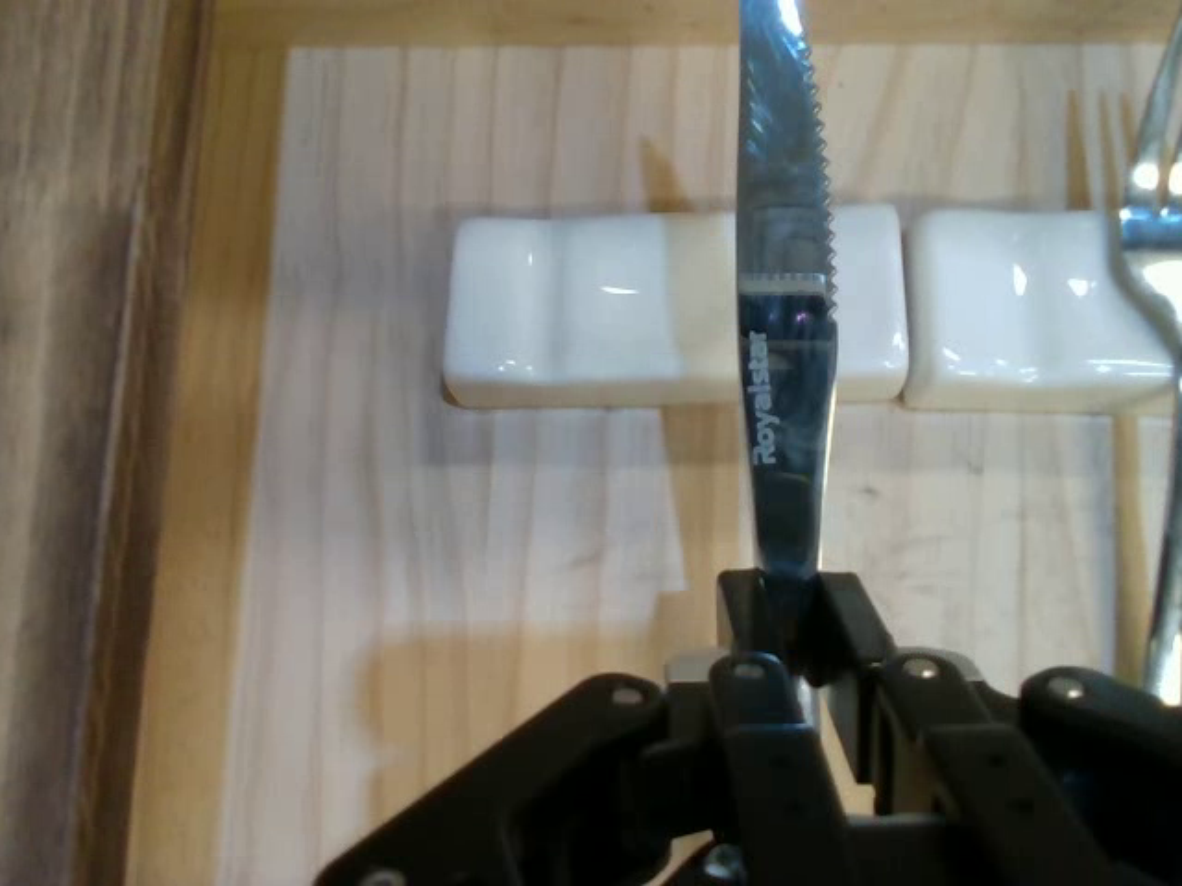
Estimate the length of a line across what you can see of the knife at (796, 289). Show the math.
Real size ≈ 1.5 cm
Endpoints: (737, 292), (833, 288)
Apparent size = √((833 − 737)² + (292 − 288)²) = 96 px
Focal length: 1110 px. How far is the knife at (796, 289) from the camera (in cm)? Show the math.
Depth = focal length × real size ÷ apparent size = 1110 × 1.5 ÷ 96 = 17.3 cm
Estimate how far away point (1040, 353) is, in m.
0.246
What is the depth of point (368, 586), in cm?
26.9
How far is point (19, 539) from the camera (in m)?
0.163
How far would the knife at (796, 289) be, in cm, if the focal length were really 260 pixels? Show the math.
Depth = focal length × real size ÷ apparent size = 260 × 1.5 ÷ 96 = 4.1 cm
